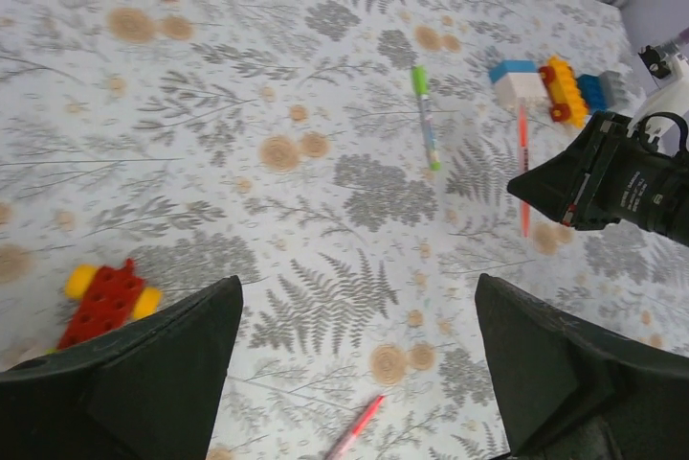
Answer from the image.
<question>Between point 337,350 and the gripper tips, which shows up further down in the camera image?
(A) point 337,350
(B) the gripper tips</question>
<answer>(A) point 337,350</answer>
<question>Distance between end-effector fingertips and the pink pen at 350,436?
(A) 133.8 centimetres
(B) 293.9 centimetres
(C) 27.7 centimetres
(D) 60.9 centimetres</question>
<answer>(C) 27.7 centimetres</answer>
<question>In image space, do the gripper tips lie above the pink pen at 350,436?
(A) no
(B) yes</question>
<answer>(B) yes</answer>
